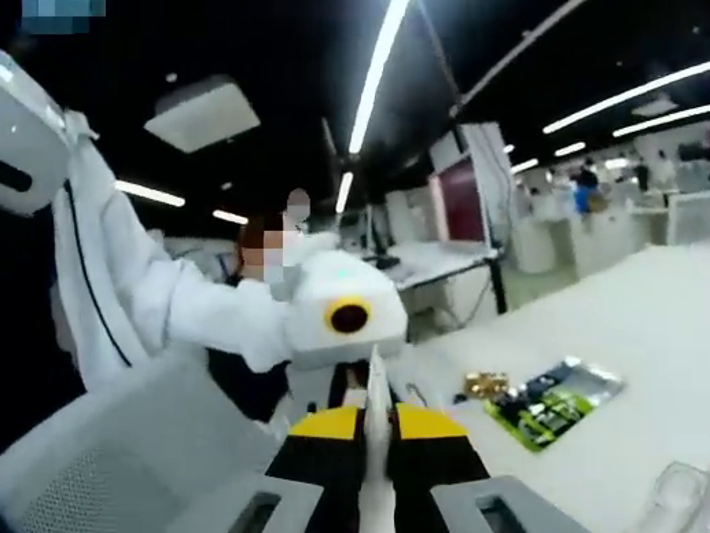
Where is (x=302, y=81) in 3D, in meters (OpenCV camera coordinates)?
(-0.566, -1.871, 2.497)

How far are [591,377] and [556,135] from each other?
16.671ft

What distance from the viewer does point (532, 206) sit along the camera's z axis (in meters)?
3.243

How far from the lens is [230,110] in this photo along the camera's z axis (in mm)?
2506

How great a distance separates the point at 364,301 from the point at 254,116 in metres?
3.319

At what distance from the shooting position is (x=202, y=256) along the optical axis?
4497 mm

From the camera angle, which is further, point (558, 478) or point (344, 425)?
point (558, 478)

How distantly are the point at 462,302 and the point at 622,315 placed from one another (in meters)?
1.447

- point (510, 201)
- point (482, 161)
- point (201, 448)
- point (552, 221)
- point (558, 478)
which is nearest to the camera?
point (558, 478)

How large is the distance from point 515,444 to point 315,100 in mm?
3428

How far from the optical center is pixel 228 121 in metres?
2.720

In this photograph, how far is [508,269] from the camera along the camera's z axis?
11.584ft

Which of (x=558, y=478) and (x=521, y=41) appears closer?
(x=558, y=478)

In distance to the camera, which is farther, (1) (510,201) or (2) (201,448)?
(1) (510,201)

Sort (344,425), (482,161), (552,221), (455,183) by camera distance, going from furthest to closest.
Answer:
(482,161), (552,221), (455,183), (344,425)

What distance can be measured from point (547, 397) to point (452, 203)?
61.2cm

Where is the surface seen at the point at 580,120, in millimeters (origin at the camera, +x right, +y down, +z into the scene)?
(3568, -2424, 3204)

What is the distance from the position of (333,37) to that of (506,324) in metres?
2.526

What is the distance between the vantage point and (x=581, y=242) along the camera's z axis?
2.133 metres

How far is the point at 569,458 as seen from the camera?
16.7 centimetres

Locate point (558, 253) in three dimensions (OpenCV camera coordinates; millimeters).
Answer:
(2437, -170, 2892)

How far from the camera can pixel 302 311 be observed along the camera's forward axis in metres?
0.170

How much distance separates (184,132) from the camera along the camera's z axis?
8.514 ft
